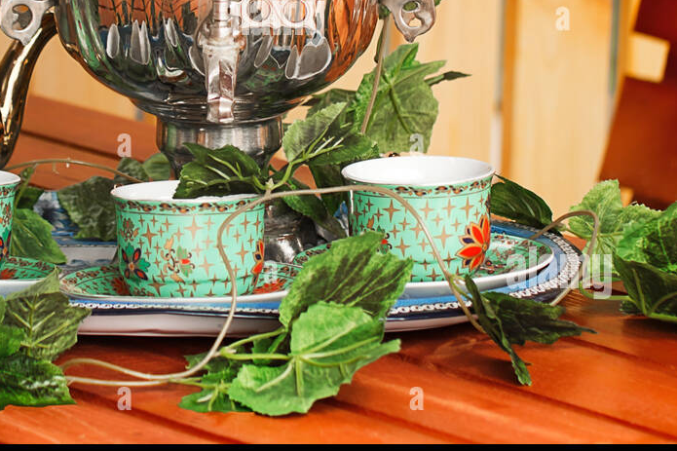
Tell me the distance from the viewpoint to the turquoise teacup located at (435, 206).
Options: 1.31 m | 2.37 m | 4.32 m
1.31 m
which is deeper pixel (75, 227) or pixel (259, 373)
Options: pixel (259, 373) | pixel (75, 227)
pixel (75, 227)
What distance is the blue rimmed plate from the camera at?
Options: 1.28 m | 2.27 m
1.28 m
What's the distance to pixel (166, 269) from the camera position?
Options: 1.86 m | 1.28 m
1.28 m
Please tell me the depth of pixel (307, 234) as seen from the camera.
Options: 2.28 m | 1.43 m
1.43 m
